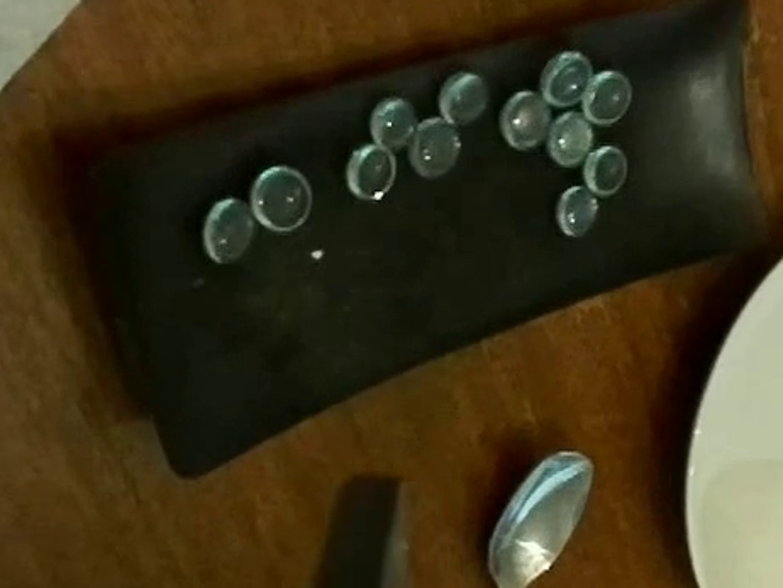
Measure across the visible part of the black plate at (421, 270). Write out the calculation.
True size: about 10.0 cm
Edge pixels: (392, 70), (489, 336)
Apparent size = sqrt((489 - 392)^2 + (336 - 70)^2) = 283 px
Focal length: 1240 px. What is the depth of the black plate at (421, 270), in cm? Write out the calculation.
Depth = focal length * true size / apparent size = 1240 * 10.0 / 283 = 43.8 cm
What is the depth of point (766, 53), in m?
0.521
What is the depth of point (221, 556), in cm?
42.5
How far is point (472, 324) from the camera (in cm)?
44.5
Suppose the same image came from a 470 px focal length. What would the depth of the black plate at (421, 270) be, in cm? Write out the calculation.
Depth = focal length * true size / apparent size = 470 * 10.0 / 283 = 16.6 cm
